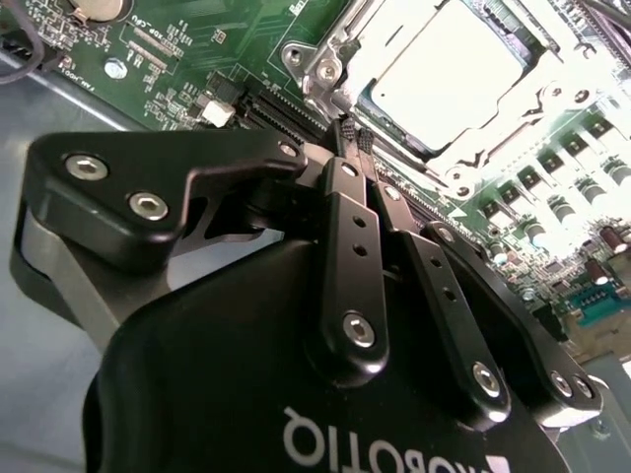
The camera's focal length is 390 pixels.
- viewer distance to pixel (606, 290): 8.1 inches
- range pixel (21, 316) to pixel (429, 400): 11.0 inches
- deeper object, pixel (602, 56) vs pixel (405, 190): pixel (405, 190)
